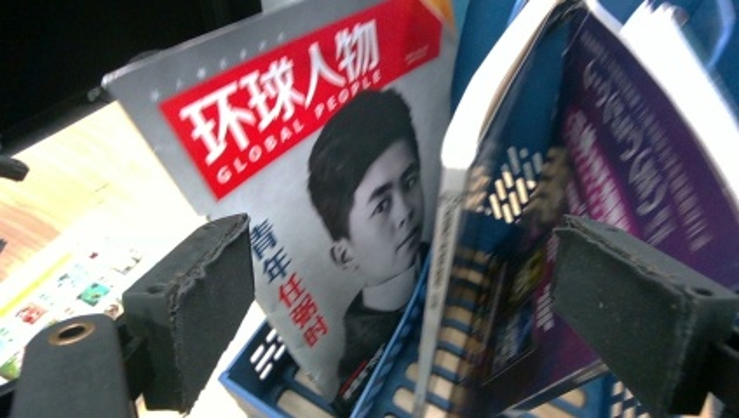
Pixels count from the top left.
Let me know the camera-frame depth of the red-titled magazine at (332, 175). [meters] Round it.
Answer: The range from the camera to the red-titled magazine at (332, 175) is 0.23 meters.
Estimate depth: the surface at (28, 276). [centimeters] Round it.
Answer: The distance from the camera to the surface at (28, 276) is 36 centimeters.
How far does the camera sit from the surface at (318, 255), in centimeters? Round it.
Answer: Looking through the camera, the surface at (318, 255) is about 23 centimeters away.
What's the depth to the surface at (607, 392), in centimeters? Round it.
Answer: The range from the camera to the surface at (607, 392) is 30 centimeters.
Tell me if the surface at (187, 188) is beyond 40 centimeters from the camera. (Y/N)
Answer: N
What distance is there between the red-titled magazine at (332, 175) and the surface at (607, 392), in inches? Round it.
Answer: From the red-titled magazine at (332, 175) to the surface at (607, 392) it is 11 inches.
